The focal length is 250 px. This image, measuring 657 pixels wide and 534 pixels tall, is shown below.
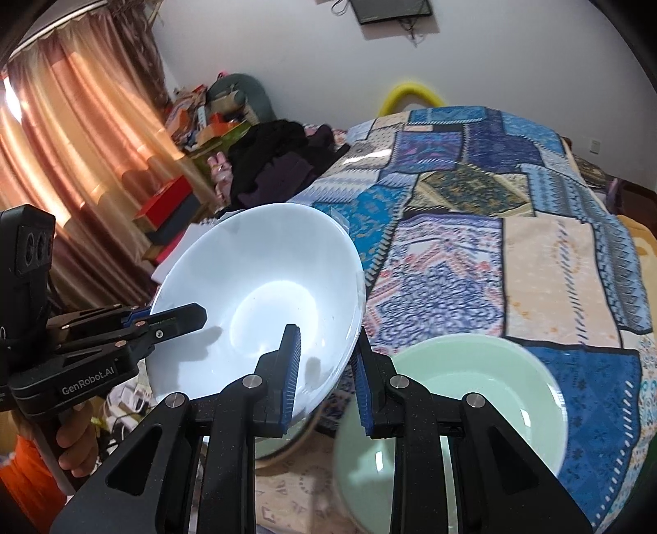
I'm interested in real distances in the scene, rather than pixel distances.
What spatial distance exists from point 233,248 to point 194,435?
0.450 feet

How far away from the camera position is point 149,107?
1.197 m

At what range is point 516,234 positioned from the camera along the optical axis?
270 mm

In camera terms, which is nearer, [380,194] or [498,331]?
[498,331]

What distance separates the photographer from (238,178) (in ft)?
2.383

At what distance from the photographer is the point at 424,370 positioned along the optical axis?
0.652ft

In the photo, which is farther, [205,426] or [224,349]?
[224,349]

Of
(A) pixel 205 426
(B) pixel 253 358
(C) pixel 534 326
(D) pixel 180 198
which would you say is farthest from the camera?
(D) pixel 180 198

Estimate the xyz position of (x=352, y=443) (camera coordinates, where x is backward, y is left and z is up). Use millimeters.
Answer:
(-168, -24, -135)

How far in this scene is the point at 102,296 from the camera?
46.24 inches

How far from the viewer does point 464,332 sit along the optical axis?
0.714ft

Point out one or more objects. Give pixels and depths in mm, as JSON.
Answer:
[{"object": "tilted white bowl", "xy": [254, 303], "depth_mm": 179}, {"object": "green bowl", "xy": [503, 383], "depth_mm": 161}]

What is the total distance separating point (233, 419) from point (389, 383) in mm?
50

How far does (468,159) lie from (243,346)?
1.859 feet

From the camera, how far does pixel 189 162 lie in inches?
56.45

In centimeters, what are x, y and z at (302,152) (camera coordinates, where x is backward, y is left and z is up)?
(-71.7, 5.8, 36.9)

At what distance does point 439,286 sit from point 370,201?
0.255m

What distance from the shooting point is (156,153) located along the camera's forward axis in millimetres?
1318
